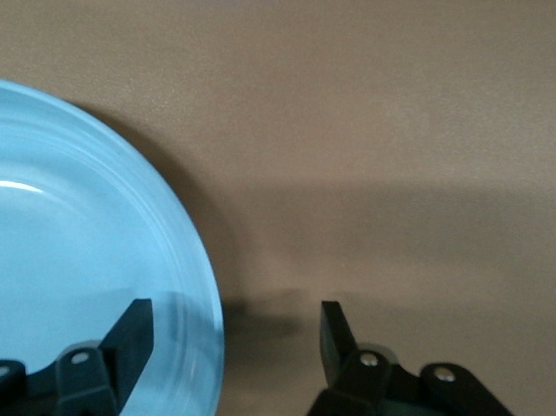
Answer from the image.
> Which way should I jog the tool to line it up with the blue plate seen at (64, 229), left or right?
It's left for the blue plate seen at (64, 229).
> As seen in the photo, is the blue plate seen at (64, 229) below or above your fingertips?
The blue plate seen at (64, 229) appears above the fingertips in the photo.
